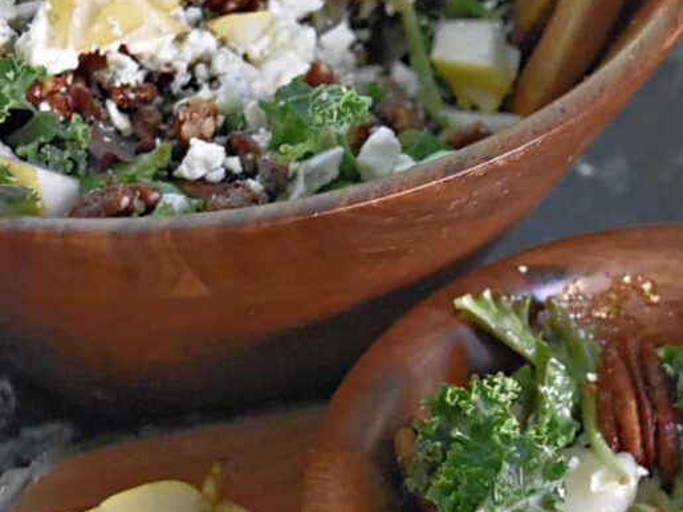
Taking its longest dimension, the pecan half at pixel (x=639, y=406) measures about 3.3 cm.
The pecan half at pixel (x=639, y=406) measures 1.7 cm across.
